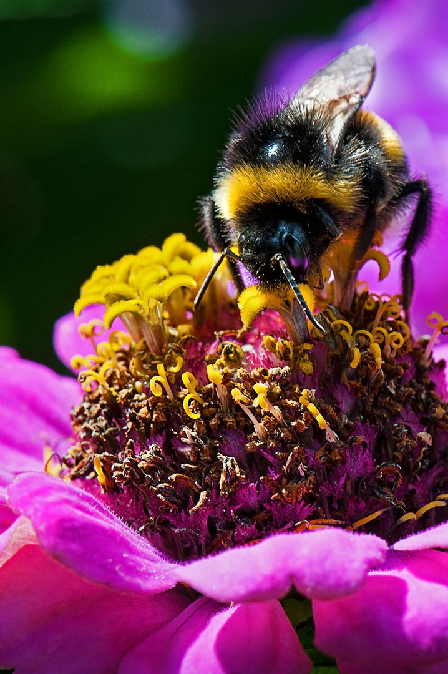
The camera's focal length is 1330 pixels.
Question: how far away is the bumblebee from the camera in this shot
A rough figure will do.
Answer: 7 centimeters

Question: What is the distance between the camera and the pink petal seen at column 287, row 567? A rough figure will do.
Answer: 6 centimeters

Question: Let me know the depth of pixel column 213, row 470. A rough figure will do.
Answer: 8 centimeters

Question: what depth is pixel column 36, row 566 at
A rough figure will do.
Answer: 7 centimeters

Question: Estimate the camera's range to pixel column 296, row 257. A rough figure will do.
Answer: 7 centimeters

